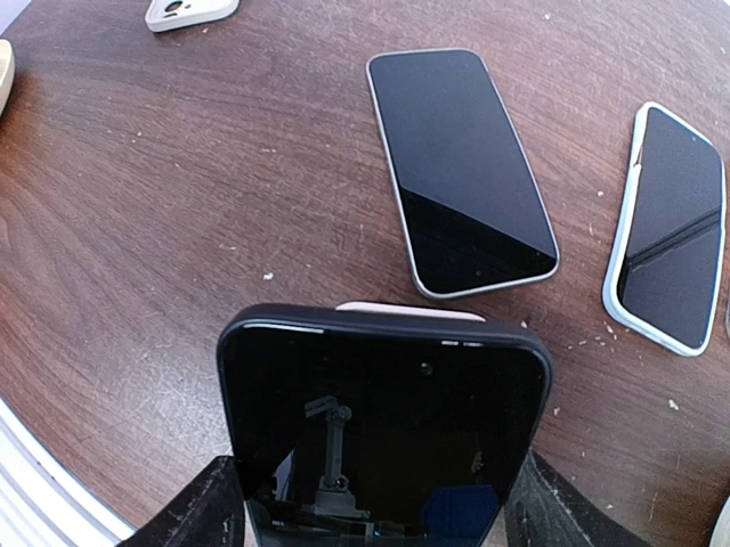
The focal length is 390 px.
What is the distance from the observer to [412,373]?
0.073m

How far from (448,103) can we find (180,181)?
0.500 ft

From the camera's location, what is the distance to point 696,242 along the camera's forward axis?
166mm

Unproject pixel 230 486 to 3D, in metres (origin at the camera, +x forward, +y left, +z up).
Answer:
(0.083, 0.035, -0.054)

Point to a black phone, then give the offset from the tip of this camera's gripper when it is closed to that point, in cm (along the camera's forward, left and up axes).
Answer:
[383,421], offset (-1.4, -0.1, 2.3)

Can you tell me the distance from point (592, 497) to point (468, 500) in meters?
0.117

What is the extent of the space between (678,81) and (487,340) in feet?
1.016

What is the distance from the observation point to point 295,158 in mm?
193

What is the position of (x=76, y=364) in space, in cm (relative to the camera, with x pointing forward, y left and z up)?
(16.6, 16.2, -5.1)

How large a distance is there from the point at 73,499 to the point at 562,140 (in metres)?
0.347

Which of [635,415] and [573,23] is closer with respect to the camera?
[635,415]

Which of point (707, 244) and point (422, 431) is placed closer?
point (422, 431)

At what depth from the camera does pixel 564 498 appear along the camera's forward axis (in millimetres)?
64

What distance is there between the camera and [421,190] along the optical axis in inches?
7.05

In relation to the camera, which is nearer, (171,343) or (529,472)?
(529,472)

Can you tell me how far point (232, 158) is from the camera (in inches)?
7.65

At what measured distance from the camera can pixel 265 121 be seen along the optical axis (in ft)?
0.657

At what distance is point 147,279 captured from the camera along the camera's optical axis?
0.583ft

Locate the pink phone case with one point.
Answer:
[412, 305]
